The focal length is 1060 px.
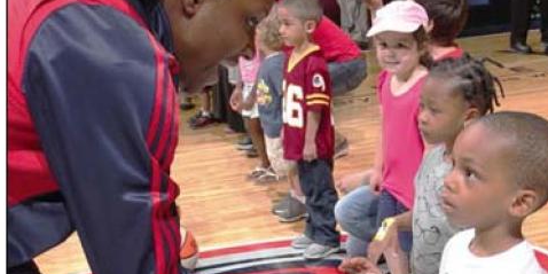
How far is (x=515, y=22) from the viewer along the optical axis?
8321 mm

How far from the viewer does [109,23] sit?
4.34 feet

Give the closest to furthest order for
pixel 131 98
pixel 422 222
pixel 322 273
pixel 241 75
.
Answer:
pixel 131 98 → pixel 422 222 → pixel 322 273 → pixel 241 75

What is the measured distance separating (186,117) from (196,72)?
16.5 ft

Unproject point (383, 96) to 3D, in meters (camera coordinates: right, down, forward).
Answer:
(0.33, -0.12, 3.17)

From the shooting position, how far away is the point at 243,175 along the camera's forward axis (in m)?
5.15

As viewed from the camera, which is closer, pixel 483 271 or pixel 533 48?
pixel 483 271

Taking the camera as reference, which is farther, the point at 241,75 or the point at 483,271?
the point at 241,75

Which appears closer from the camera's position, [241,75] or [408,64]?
[408,64]

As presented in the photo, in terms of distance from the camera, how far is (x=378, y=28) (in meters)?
3.10

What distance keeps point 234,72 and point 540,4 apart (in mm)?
3823

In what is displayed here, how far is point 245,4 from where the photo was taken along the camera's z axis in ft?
4.75

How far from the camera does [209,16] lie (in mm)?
1440

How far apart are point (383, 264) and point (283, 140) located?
0.69m

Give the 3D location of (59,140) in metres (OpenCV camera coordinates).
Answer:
(-0.26, 0.00, 1.30)

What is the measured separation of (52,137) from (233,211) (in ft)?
10.7

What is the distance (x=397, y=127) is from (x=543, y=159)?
1.36m

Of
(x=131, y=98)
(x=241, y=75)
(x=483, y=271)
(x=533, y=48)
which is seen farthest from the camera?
(x=533, y=48)

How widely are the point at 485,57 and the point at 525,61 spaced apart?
0.98 feet

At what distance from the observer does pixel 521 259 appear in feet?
5.43

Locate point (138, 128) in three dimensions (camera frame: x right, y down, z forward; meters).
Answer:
(-0.16, -0.01, 1.29)

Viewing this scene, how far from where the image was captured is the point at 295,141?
12.8ft

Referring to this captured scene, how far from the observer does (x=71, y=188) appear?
4.29 ft
